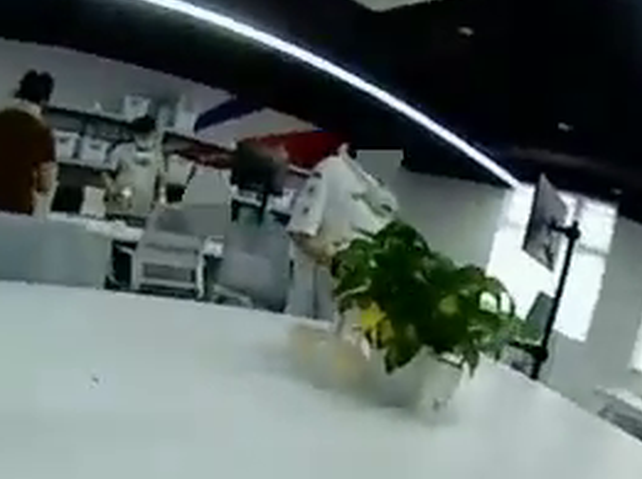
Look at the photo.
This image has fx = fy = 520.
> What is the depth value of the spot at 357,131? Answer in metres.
6.78
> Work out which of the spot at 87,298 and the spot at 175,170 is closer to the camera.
spot at 87,298
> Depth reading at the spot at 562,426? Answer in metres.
1.27
